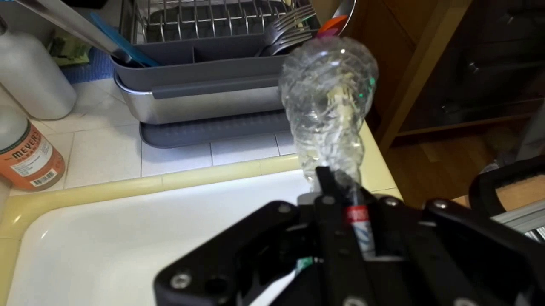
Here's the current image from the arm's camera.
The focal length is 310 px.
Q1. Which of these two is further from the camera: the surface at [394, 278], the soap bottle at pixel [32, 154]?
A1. The soap bottle at pixel [32, 154].

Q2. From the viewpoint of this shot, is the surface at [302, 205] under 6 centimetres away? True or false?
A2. False.

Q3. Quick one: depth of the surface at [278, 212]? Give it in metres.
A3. Approx. 0.117 metres.

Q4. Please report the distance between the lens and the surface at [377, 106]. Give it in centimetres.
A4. Approx. 154.8 centimetres.

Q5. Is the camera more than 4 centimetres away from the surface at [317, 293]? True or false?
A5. True.

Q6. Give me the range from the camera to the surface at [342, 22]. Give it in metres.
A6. Approx. 0.425 metres.

